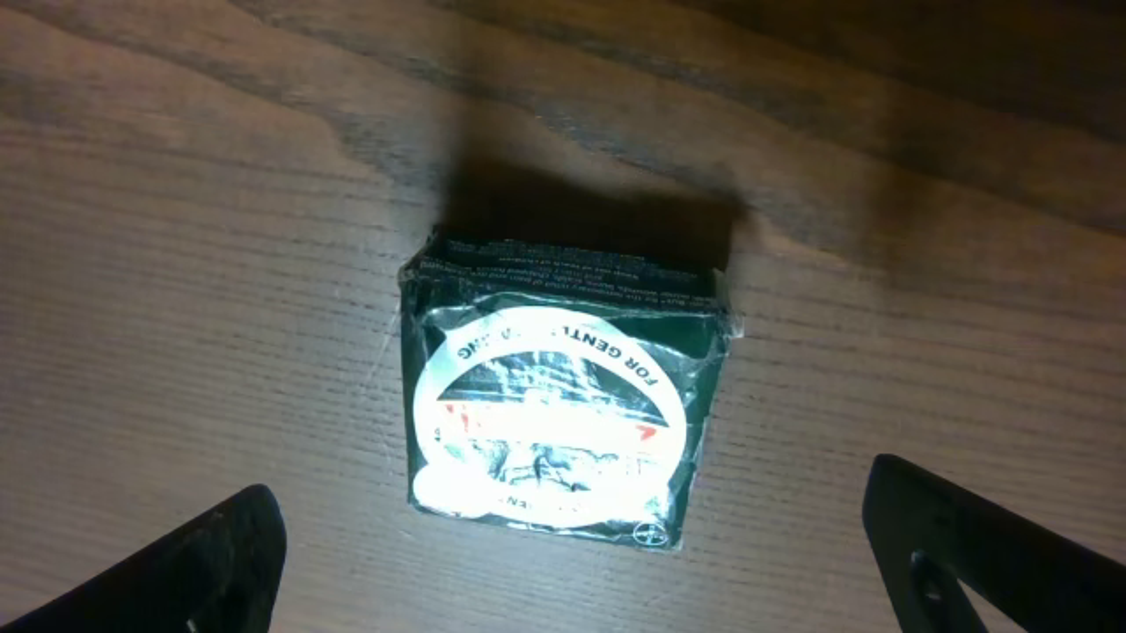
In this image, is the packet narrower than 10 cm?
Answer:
yes
